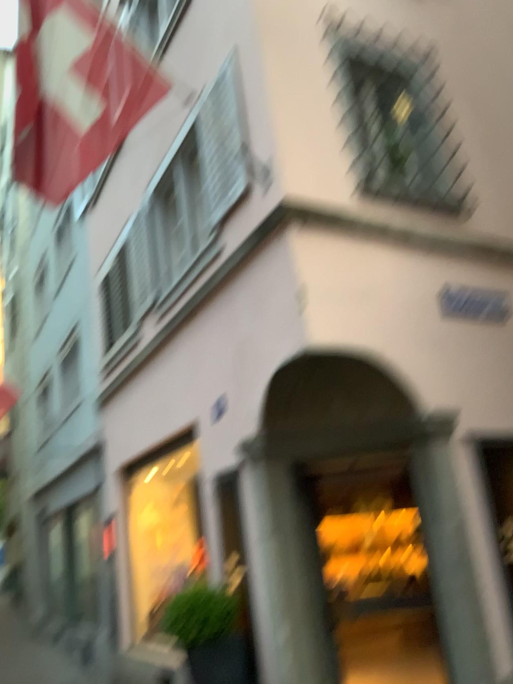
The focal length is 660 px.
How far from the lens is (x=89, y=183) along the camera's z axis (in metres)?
4.06

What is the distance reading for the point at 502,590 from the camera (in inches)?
176

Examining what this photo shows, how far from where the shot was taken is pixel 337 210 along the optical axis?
15.6 ft

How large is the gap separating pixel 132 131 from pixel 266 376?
1.90 m

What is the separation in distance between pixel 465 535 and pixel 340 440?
1075mm

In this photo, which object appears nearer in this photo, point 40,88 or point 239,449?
point 40,88

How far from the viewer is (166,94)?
15.5 feet

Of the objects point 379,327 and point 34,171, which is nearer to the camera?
point 34,171

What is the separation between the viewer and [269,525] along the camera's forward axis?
4.67 meters

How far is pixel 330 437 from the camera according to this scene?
489 cm

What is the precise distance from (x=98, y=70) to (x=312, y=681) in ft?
14.6

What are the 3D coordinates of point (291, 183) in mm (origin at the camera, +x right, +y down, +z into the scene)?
(248, -1128, 4689)

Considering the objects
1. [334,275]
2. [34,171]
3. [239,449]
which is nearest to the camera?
[34,171]

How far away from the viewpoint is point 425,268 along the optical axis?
494 centimetres

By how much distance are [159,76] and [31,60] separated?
0.97m

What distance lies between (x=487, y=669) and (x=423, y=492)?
3.88 ft

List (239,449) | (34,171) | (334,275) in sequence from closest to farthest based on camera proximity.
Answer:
(34,171) < (334,275) < (239,449)

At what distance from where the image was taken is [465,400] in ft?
15.7

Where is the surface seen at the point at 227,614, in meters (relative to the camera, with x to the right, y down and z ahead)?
(-0.21, 1.96, 4.71)

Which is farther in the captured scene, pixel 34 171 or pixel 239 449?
pixel 239 449

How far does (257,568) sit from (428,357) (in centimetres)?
193

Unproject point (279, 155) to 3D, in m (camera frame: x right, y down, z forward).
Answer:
(0.16, -1.33, 4.70)

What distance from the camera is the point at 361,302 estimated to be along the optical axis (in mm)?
4604
